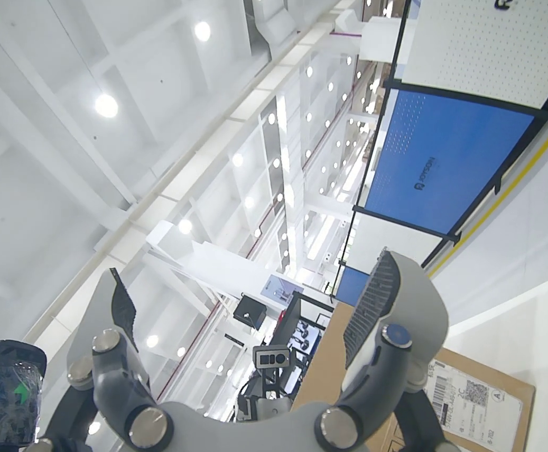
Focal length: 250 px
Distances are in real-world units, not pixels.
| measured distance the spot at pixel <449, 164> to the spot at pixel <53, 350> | 461 centimeters |
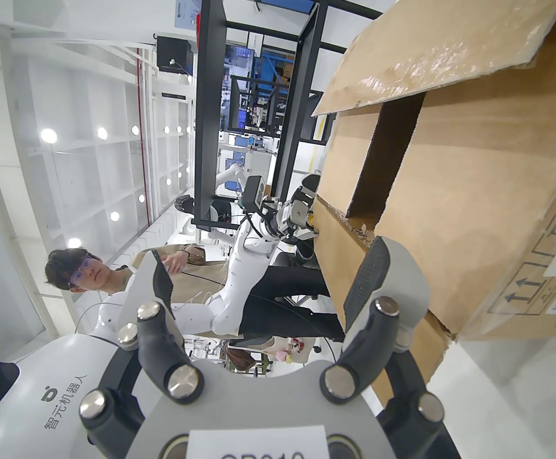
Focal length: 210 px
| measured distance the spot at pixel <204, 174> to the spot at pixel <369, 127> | 65 centimeters |
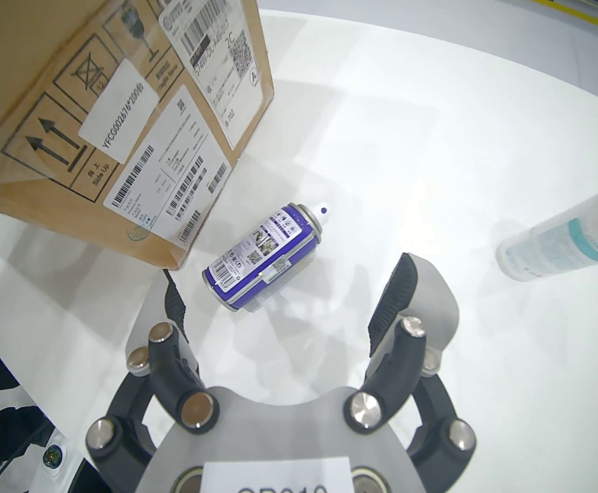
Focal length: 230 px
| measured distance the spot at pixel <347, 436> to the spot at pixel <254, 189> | 22 centimeters |
